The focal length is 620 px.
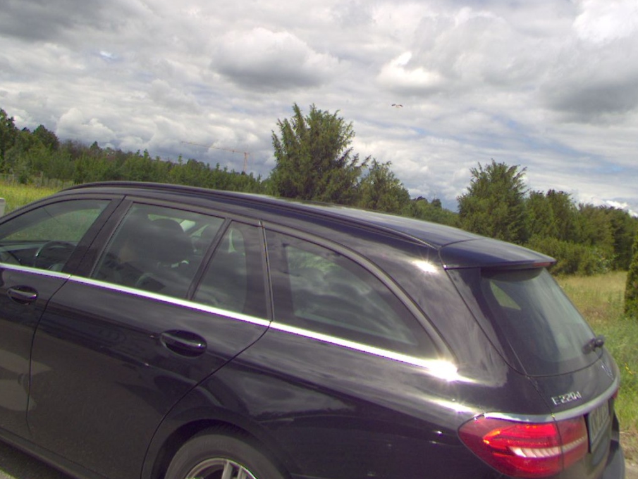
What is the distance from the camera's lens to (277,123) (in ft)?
63.5

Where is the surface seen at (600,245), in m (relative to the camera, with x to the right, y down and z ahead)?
(21.69, 0.38, 48.17)

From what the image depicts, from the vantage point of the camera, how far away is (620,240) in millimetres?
56784

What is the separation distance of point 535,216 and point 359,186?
2180 centimetres

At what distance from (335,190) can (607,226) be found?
3856 cm

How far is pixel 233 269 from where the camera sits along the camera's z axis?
3.64m

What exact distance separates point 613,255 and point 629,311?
30.1m

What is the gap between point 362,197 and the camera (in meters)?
19.9

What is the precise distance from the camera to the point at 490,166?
32.3 metres

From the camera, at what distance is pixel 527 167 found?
32.2 metres

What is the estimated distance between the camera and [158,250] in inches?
126

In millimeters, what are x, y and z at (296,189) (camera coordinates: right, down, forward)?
(-668, -1452, 18586)

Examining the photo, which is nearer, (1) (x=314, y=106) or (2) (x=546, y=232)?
(1) (x=314, y=106)

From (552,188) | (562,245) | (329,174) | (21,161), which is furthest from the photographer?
(21,161)

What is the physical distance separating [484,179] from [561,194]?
12305 mm

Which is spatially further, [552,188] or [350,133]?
[552,188]

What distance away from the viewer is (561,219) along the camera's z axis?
41.1m

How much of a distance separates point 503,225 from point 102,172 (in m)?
53.0

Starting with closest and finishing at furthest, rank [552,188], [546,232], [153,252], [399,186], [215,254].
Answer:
[153,252] < [215,254] < [399,186] < [546,232] < [552,188]

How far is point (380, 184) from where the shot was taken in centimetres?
2220

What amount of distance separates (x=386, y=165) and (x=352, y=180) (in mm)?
3374

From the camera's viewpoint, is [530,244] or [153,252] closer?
[153,252]

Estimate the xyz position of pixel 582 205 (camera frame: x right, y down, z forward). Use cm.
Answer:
(2116, -263, 4994)
